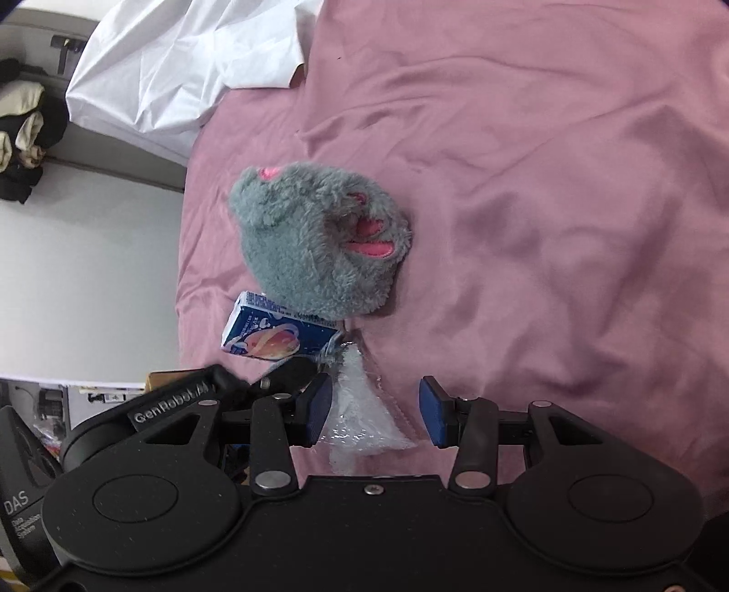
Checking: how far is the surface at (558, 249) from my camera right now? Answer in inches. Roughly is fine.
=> Around 5in.
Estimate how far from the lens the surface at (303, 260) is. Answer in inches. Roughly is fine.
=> Looks like 6in.
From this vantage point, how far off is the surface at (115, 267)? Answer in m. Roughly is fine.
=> Around 1.07m.
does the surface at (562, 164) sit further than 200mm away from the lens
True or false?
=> False
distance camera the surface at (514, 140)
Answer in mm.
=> Looks like 139mm.
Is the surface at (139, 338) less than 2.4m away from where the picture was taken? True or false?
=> True
